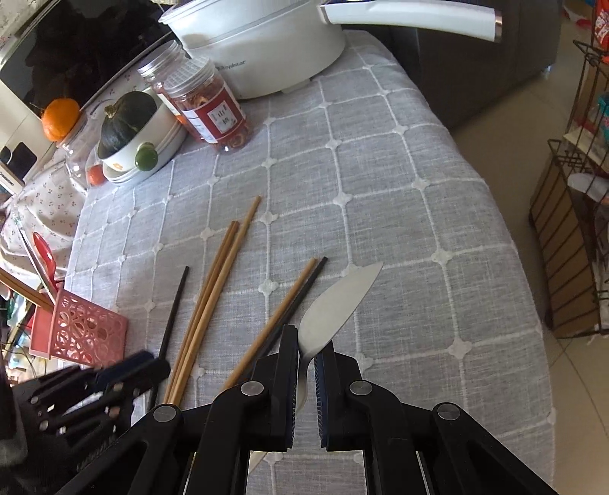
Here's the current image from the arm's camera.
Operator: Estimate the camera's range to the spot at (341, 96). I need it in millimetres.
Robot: ~295 mm.
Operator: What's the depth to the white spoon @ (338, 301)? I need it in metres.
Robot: ~0.117 m.
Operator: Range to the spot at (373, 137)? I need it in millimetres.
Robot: ~256 mm.
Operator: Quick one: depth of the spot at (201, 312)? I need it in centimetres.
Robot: ~23.5 cm.
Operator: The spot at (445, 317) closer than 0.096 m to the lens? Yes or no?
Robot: No.
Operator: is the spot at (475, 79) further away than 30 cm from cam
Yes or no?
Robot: Yes.
